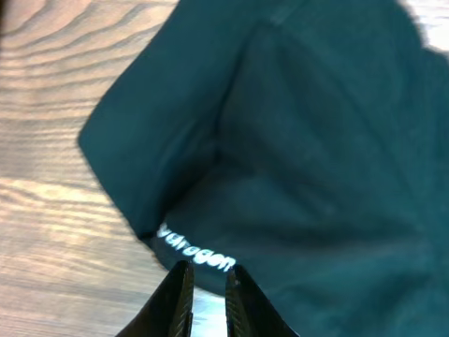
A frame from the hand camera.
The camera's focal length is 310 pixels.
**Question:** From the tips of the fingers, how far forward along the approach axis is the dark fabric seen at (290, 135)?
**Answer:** Around 11.1 centimetres forward.

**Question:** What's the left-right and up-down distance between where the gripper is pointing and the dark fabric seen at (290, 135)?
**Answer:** 5.0 centimetres to the right and 0.7 centimetres up to line up with the dark fabric seen at (290, 135).

